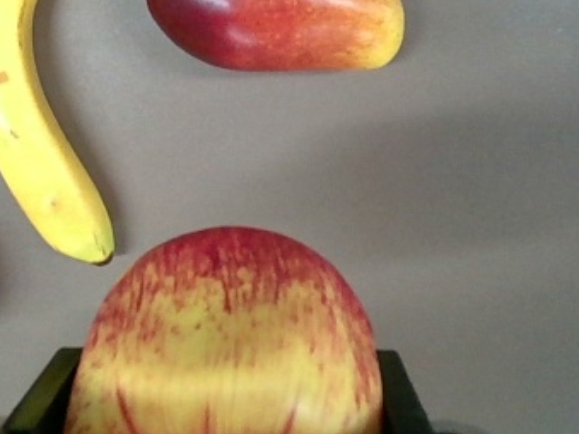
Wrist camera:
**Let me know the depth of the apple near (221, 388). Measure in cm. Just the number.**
11.7

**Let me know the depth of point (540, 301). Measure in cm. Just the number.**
38.2

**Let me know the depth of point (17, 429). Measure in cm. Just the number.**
12.2

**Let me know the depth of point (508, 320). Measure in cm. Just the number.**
38.5

